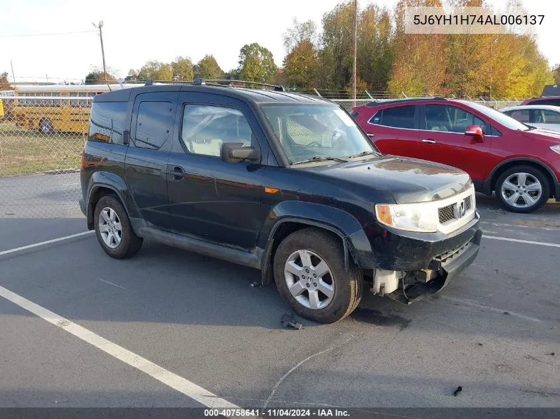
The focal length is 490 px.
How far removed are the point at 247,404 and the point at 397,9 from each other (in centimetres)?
3688

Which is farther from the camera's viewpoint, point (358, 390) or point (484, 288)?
point (484, 288)

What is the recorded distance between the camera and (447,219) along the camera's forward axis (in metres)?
4.07

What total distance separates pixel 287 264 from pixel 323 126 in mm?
1545

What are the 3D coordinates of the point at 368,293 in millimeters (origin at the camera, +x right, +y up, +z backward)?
(850, -812, -4715)

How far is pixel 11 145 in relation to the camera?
64.9ft

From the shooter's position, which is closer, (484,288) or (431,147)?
(484,288)

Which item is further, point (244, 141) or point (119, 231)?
point (119, 231)

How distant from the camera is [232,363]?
354cm

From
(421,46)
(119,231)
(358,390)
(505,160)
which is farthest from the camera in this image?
(421,46)

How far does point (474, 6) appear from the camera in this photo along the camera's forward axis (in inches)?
1282

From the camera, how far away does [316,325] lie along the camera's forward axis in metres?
4.08

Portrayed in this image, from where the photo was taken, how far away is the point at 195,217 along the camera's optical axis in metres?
4.81

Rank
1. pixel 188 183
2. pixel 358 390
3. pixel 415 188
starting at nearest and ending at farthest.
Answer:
pixel 358 390
pixel 415 188
pixel 188 183

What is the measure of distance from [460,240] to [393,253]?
80 centimetres

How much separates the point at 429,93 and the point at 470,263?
29.2m

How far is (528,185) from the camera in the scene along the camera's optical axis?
7930 millimetres

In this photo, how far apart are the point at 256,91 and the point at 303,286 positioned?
2072 mm

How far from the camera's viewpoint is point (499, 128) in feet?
26.6

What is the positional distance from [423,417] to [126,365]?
206 cm

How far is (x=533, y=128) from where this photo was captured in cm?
857

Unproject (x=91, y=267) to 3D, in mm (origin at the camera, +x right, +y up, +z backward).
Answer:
(-2163, -668, -5598)

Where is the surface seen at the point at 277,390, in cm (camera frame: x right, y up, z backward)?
(-2, -118, -320)
